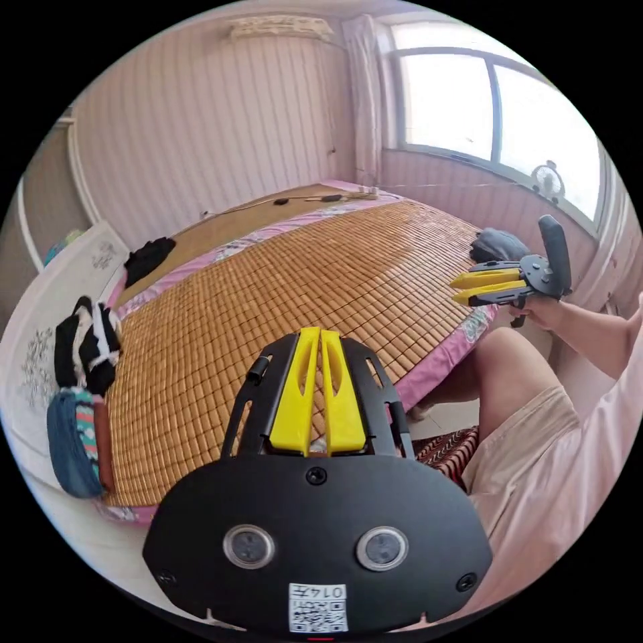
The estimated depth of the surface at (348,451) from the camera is 2.4 inches.
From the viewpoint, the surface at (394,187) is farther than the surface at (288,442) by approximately 65.4 inches.
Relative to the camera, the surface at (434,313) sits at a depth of 19.1 inches.
